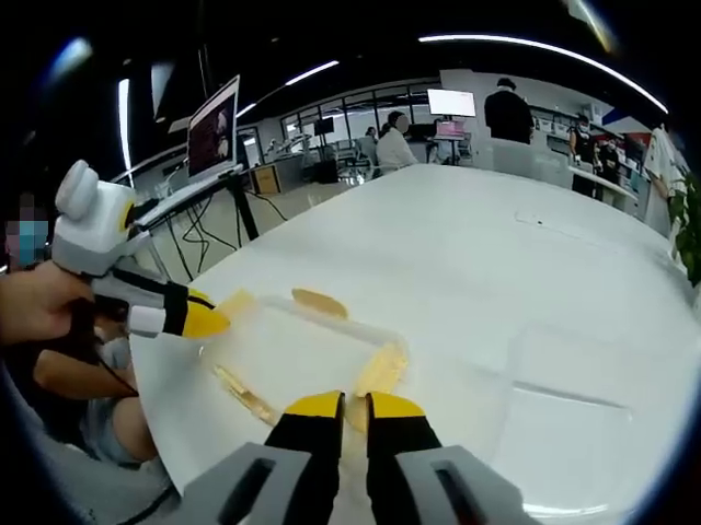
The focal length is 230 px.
Guess how far the spot at pixel (523, 289) is from the lens. Use cm. Answer: 20.6 cm.
The spot at pixel (181, 416) and the spot at pixel (243, 191): which of them is farther from the lens? Answer: The spot at pixel (243, 191).
Is the spot at pixel (273, 205) farther from the camera than the spot at pixel (509, 202)? (yes/no) Answer: Yes.
How far from the camera would you say the spot at pixel (416, 179) is (cm)? Answer: 68.4 cm.
Estimate the camera's range to the spot at pixel (427, 282). Use cm. Answer: 24.3 cm.
